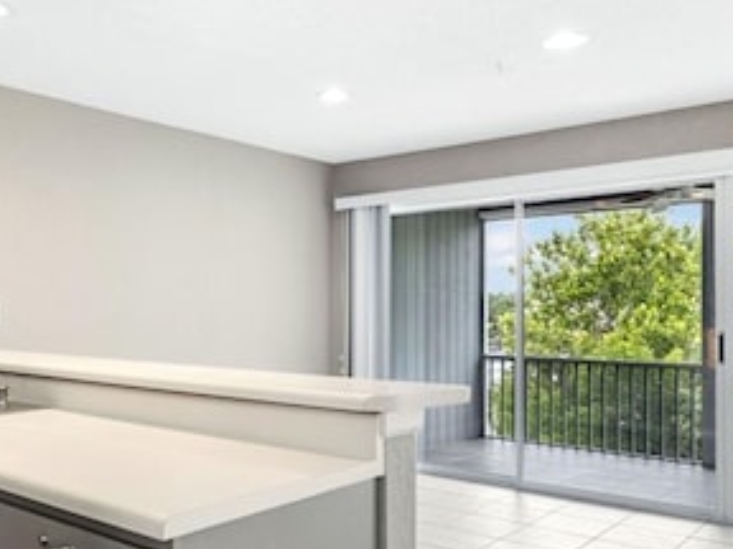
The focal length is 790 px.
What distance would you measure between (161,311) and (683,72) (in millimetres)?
3236

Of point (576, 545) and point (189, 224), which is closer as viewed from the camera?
point (576, 545)

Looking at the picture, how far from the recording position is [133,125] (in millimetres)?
4905

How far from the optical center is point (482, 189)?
5.84 metres

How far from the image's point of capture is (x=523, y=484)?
5668mm

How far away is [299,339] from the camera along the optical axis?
20.5 feet

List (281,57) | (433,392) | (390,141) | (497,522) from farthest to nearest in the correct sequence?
(390,141)
(497,522)
(281,57)
(433,392)

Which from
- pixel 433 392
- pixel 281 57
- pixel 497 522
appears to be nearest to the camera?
pixel 433 392

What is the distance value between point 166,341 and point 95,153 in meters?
1.29

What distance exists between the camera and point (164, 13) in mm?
3265

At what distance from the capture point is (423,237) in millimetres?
7104

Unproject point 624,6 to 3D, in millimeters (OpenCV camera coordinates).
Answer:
(1006, -1070, 3465)

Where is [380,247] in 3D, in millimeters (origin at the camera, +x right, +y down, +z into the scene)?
(82, -208, 6507)

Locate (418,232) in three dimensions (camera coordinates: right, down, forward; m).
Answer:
(0.42, -0.36, 7.08)

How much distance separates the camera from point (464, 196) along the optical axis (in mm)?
5924

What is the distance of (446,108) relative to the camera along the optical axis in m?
4.98

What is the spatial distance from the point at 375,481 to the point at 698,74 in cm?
350

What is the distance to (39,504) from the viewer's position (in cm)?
147

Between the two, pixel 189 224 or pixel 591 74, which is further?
pixel 189 224

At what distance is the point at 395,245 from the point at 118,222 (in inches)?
111

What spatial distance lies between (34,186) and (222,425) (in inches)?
113

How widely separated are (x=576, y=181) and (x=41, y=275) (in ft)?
11.3

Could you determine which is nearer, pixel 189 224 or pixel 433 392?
pixel 433 392
